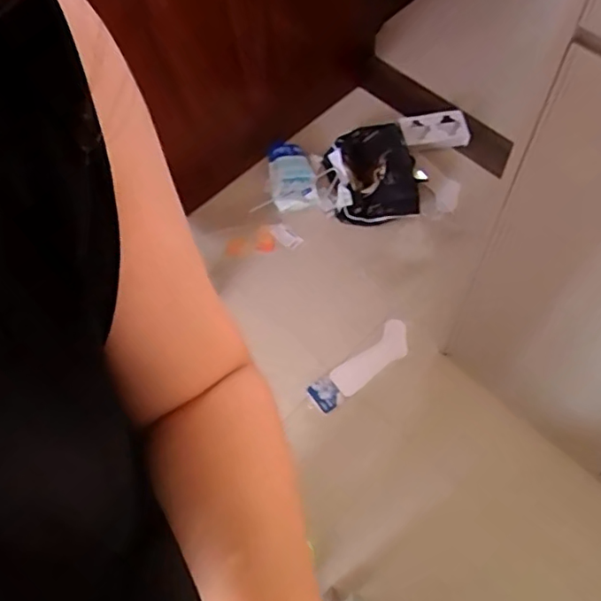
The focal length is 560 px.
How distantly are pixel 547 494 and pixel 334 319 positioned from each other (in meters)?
0.699

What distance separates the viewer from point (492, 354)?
135.6 centimetres

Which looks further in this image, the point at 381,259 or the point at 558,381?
the point at 381,259

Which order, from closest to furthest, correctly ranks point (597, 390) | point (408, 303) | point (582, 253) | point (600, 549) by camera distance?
point (582, 253) < point (597, 390) < point (600, 549) < point (408, 303)

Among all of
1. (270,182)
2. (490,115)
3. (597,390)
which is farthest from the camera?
(490,115)

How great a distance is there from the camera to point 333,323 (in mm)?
1564

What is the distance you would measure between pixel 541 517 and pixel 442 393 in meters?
0.376

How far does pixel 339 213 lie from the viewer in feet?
5.594

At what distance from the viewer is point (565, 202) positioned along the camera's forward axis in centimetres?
89.9

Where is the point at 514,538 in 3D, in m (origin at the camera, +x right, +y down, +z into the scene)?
(0.525, 0.583, 1.345)

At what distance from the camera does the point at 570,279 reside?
1026 mm

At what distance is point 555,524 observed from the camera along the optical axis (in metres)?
1.328

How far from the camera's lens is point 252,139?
6.891 ft

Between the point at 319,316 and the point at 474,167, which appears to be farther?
the point at 474,167

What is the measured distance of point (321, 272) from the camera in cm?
164.6

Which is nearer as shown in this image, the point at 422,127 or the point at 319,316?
the point at 319,316

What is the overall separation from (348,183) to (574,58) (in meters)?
1.136

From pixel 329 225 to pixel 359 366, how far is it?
468 millimetres

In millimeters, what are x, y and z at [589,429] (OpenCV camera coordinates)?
(642, 287, 1214)

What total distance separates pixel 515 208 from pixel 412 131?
2.985ft

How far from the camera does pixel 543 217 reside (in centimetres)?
97.1

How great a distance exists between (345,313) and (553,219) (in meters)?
0.719

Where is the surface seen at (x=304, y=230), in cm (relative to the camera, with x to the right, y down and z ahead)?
(1.2, -21.2, 169.3)
